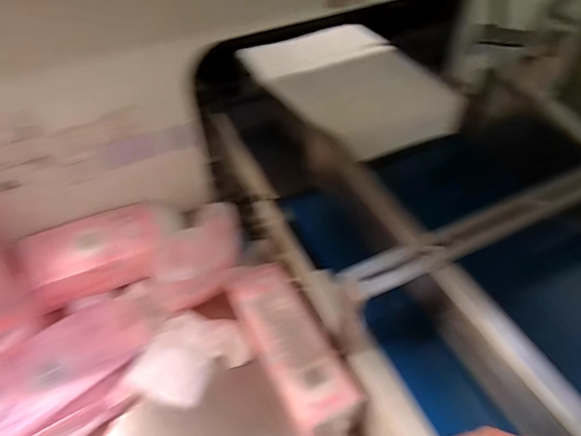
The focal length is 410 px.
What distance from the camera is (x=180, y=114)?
79.8cm

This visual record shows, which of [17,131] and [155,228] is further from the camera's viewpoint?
[155,228]

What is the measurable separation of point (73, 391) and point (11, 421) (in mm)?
85

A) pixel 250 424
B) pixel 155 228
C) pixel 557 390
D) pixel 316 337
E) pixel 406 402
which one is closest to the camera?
pixel 557 390

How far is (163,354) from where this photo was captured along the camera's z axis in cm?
68.9

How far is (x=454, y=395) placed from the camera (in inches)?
19.94

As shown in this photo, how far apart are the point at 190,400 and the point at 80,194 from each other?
1.350 ft

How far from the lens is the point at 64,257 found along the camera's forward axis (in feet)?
2.387

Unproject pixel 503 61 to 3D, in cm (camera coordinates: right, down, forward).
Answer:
(38.3, -28.1, 73.9)

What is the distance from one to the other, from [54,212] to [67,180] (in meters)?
0.060

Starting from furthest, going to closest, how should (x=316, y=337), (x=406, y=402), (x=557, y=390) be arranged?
(x=316, y=337)
(x=406, y=402)
(x=557, y=390)

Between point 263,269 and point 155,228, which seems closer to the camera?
point 263,269

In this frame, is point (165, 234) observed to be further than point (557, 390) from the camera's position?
Yes

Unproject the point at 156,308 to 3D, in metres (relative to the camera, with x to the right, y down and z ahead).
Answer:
(-0.253, 0.170, 0.769)

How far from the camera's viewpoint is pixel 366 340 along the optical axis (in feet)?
1.838

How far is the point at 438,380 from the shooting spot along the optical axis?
1.684 ft

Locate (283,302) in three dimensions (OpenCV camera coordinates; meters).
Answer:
(-0.012, 0.131, 0.637)

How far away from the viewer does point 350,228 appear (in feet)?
2.427

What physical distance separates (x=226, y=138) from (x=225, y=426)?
574 mm

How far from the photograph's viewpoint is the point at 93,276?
2.419 feet

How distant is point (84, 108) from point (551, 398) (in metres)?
0.788

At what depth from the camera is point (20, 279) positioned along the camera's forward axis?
2.308 ft

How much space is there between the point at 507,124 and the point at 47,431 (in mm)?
888
